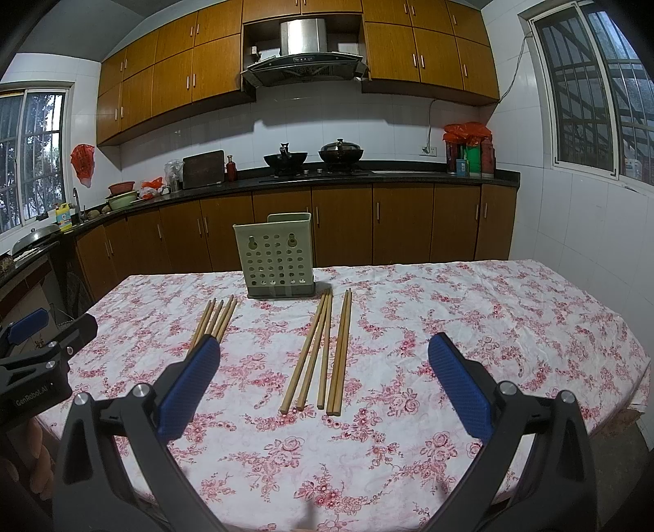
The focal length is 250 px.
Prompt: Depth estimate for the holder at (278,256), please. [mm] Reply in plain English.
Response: Measured from the camera, the holder at (278,256) is 434 mm away.

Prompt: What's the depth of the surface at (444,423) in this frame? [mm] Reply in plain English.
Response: From the viewpoint of this photo, the surface at (444,423) is 203 mm away.

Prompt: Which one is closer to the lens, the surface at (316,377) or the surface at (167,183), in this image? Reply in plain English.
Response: Of the surface at (316,377) and the surface at (167,183), the one in front from the camera's view is the surface at (316,377).

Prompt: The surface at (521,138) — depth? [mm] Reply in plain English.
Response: The camera sees the surface at (521,138) at a depth of 1260 mm.

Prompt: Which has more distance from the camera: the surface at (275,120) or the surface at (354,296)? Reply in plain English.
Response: Comparing the surface at (275,120) and the surface at (354,296), the more distant object is the surface at (275,120).

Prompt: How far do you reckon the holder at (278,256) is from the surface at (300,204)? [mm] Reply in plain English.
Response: The real-world distance between the holder at (278,256) and the surface at (300,204) is approximately 1170 mm.

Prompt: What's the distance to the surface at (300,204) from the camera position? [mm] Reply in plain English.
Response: Seen from the camera, the surface at (300,204) lies at a depth of 1540 mm.

